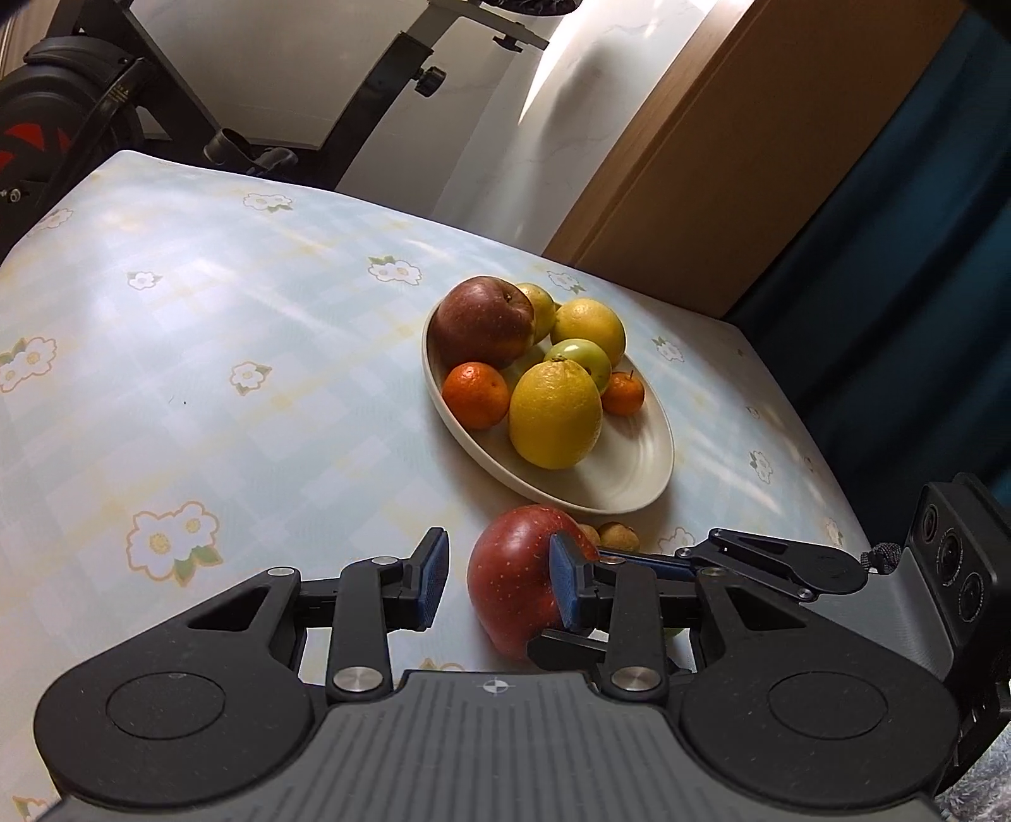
**What's the distance between the fruit plate at column 630, row 463 and the lemon at column 556, row 415? Tell me briefly.**
Roughly 108 millimetres.

**The red apple at column 507, row 572 vs the lemon at column 556, row 415, which is nearer the lens? Tell me briefly.**
That's the red apple.

**Not the length, the width: how wide is the lemon at column 556, row 415? Tell me briefly.**
I'd say 52 millimetres.

**Guess how far the fruit plate at column 630, row 463 is from the lens. Tell me briefly.**
Its depth is about 330 millimetres.

